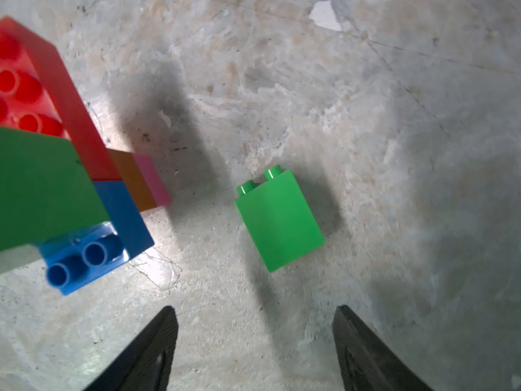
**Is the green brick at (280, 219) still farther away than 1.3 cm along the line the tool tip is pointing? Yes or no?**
yes

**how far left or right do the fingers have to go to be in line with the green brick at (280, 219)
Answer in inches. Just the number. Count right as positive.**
0.6

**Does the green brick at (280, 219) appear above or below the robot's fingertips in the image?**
above

